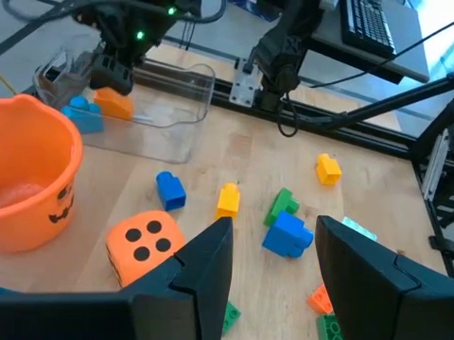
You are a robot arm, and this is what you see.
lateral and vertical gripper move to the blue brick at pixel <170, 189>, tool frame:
Left: 12.0 cm; down: 12.4 cm
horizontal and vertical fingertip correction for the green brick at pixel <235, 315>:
Left: 2.0 cm; down: 23.9 cm
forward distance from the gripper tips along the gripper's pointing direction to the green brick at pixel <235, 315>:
19.7 cm
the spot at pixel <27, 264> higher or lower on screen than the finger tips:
Lower
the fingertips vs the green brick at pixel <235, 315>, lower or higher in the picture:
Higher
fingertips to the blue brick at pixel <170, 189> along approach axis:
32.5 cm
